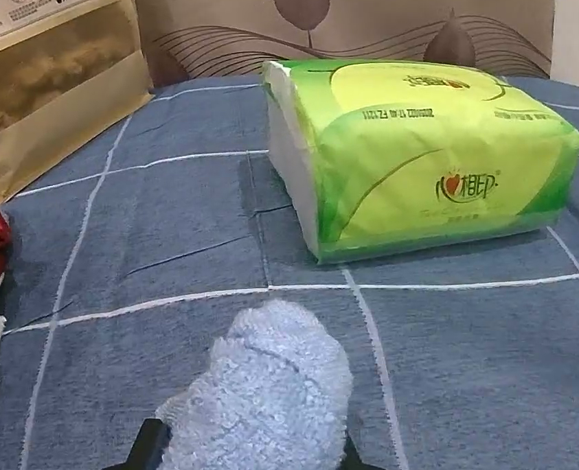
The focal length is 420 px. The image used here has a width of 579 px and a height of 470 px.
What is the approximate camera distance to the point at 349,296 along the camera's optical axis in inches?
6.46

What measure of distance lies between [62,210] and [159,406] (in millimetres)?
148

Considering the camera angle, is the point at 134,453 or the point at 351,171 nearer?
the point at 134,453

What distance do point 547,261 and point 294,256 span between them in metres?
0.127

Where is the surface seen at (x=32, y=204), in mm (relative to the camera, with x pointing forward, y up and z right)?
(229, 26, -157)

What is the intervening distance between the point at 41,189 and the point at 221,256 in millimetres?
150

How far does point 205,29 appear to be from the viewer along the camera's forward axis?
360mm

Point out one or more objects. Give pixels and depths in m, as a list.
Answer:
- green tissue pack (422, 168): 0.155 m
- brown paper bag (16, 31): 0.217 m
- fluffy light-blue sock (257, 442): 0.078 m
- bedspread (518, 374): 0.135 m

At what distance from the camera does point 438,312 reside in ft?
0.518

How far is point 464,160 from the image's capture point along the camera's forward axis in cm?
15.7

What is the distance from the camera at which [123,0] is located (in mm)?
292

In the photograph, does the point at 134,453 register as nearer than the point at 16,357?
Yes

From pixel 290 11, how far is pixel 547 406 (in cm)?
37.2

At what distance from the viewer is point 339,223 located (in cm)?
15.9

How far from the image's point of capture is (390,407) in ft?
0.414

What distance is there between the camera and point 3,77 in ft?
0.703

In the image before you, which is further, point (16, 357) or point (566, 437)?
point (16, 357)

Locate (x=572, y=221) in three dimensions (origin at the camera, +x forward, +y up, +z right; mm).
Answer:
(212, 18, 168)
